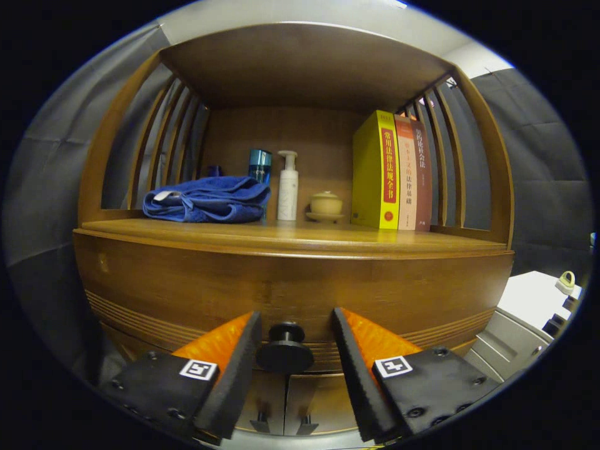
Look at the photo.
Operator: Determine whether the spot at pixel (420, 173) is positioned at a distance of less than 25 cm from the camera.
Robot: no
Operator: Determine whether the spot at pixel (430, 279) is positioned at a distance of less than 10 cm from the camera.
Robot: no
Operator: Determine whether the spot at pixel (352, 199) is positioned at a distance of less than 100 cm from the camera.
Robot: yes
